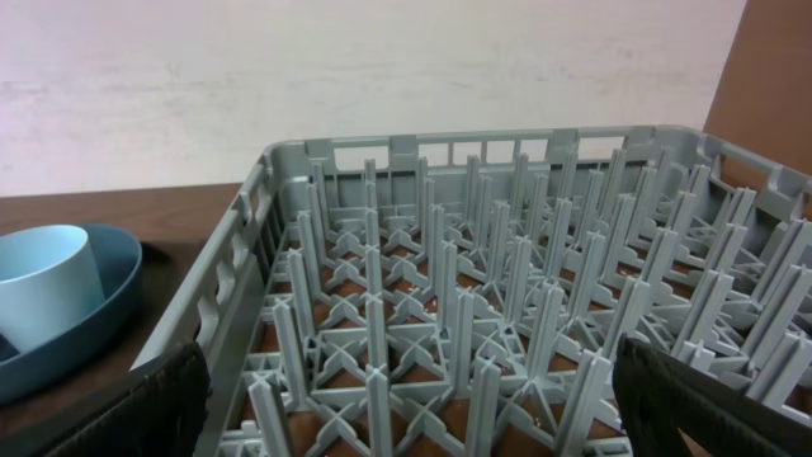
Looking through the wrist camera, on which side of the gripper would you not find the light blue cup: right or left?
=> Right
Turning the photo upside down by flipping it top to bottom, on which side would the light blue cup appear, right or left?
=> Left
